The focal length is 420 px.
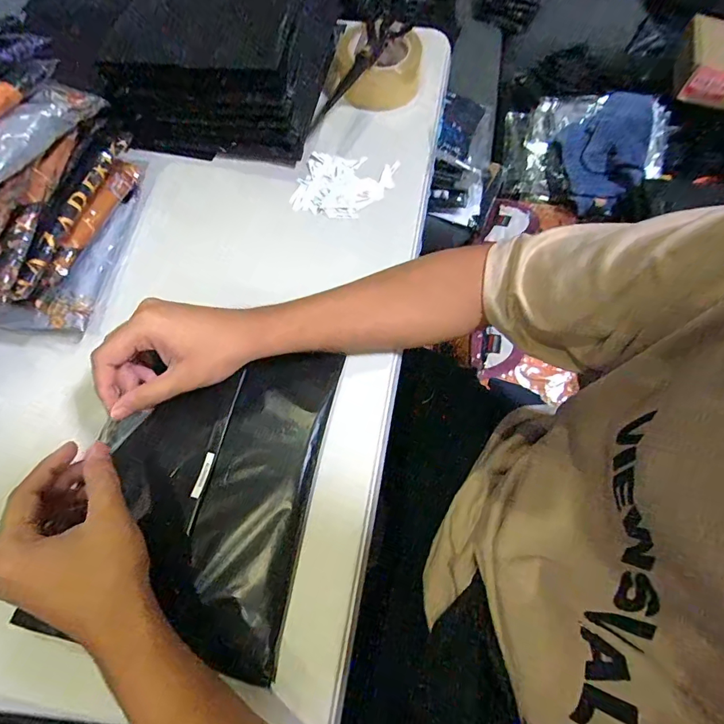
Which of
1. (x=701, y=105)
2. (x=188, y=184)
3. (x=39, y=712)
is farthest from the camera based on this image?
(x=701, y=105)

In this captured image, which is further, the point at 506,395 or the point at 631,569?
the point at 506,395

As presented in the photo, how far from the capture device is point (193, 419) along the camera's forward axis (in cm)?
37.9

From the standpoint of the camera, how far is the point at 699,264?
26.4cm

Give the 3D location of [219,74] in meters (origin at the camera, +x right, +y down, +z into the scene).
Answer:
(-0.157, -0.317, 0.462)

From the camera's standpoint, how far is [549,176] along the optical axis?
912 millimetres

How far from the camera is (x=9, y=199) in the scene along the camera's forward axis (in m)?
0.394

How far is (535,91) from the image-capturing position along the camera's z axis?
47.33 inches

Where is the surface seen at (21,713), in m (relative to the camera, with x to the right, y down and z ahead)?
(-0.265, 0.274, 0.325)

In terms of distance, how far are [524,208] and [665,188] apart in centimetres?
25.8

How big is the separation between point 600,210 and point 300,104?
0.674 m

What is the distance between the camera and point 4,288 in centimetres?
40.2

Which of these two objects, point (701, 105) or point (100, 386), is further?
point (701, 105)

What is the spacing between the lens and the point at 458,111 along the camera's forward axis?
809 mm

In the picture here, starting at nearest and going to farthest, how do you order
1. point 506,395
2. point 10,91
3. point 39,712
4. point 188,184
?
point 39,712 → point 10,91 → point 188,184 → point 506,395

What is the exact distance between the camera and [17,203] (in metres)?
0.400

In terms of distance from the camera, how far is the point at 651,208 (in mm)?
837

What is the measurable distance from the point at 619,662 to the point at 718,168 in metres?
1.191

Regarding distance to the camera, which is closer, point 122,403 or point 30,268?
point 122,403

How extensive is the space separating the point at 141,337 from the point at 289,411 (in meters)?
0.141

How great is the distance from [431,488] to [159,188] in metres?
0.543

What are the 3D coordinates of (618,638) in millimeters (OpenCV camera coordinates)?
(154, 166, 251)

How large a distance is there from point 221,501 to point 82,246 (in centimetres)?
32.3
